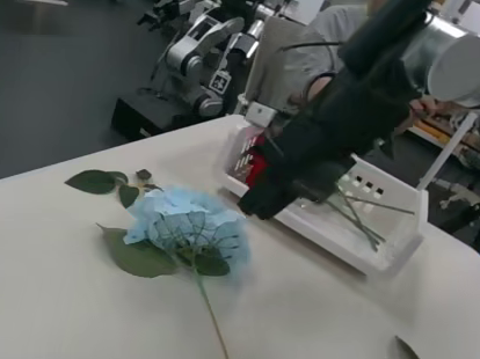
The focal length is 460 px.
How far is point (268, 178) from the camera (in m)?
0.480
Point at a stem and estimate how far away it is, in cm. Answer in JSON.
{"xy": [200, 279], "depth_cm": 59.6}
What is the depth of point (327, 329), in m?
0.622
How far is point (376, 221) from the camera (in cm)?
94.9
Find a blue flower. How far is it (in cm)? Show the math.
Location: (173, 220)
Edges: (185, 250), (198, 193)
Apparent size = sqrt((198 - 185)**2 + (250 - 193)**2) = 58 px
True size ~ 7.7 cm
Distance from the camera = focal length * true size / apparent size = 460 * 7.7 / 58 = 61.1 cm
